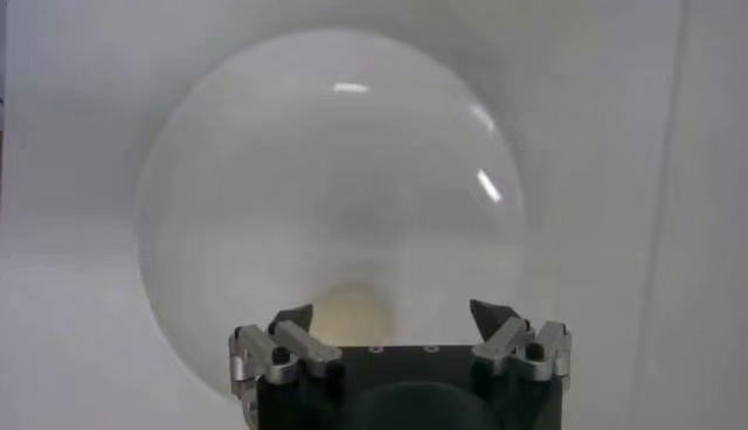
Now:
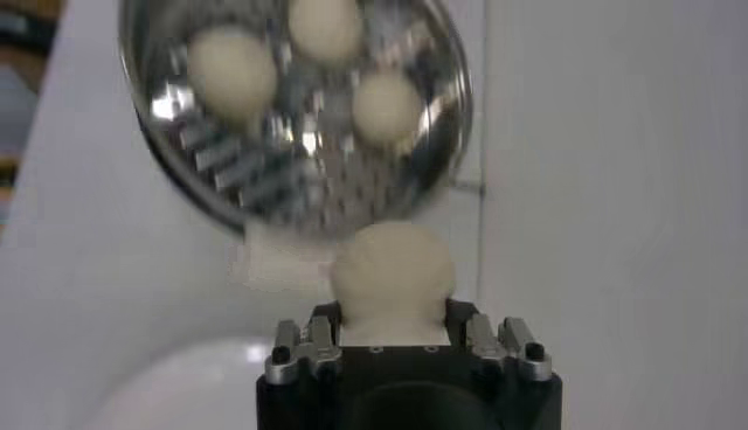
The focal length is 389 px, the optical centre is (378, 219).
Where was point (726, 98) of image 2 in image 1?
out of view
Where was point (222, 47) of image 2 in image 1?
out of view
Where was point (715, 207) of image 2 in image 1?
out of view
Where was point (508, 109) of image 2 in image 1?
out of view
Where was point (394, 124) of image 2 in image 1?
out of view
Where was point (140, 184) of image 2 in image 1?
out of view
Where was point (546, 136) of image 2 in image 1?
out of view
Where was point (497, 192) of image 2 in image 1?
out of view
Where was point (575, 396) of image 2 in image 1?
out of view
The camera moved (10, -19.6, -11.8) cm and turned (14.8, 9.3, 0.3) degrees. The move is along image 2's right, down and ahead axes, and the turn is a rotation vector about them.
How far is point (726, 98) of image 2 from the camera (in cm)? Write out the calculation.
In image 1: out of view, so can't triangulate
Estimated depth ≈ 35.9 cm
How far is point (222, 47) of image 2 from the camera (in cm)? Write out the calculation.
In image 1: out of view, so can't triangulate
Estimated depth ≈ 31.1 cm
